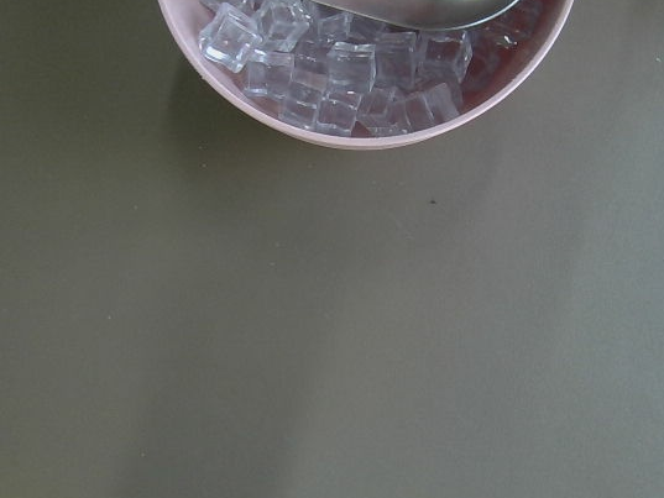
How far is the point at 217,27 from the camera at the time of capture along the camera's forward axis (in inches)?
11.21

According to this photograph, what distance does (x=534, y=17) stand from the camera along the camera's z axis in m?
0.28

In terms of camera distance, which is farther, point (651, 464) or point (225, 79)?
point (651, 464)

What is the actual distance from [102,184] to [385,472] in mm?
241

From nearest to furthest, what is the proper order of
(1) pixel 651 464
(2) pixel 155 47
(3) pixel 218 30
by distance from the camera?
(3) pixel 218 30 < (1) pixel 651 464 < (2) pixel 155 47

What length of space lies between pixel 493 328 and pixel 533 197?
0.269ft

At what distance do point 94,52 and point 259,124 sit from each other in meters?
0.11

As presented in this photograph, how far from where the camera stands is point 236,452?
1.103 ft

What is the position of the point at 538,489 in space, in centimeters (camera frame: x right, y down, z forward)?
(11.8, 13.8, 32.8)

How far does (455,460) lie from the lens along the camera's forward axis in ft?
1.09

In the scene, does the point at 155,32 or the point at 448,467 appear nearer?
the point at 448,467

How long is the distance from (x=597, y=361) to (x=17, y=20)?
41.4 cm

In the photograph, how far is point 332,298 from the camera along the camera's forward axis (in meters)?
0.34

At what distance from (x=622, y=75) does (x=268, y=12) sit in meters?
0.22

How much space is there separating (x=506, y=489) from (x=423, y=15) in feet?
0.86

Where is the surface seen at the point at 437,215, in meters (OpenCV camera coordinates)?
(0.063, -0.020, 0.343)

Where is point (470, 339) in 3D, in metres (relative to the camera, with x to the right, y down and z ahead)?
(0.081, 0.053, 0.336)

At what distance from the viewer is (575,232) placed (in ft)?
1.11

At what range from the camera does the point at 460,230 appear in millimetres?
342

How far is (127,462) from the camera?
33.8 centimetres

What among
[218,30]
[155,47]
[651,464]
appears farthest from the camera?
[155,47]

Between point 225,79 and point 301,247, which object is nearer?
point 225,79

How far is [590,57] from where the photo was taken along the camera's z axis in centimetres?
34.7
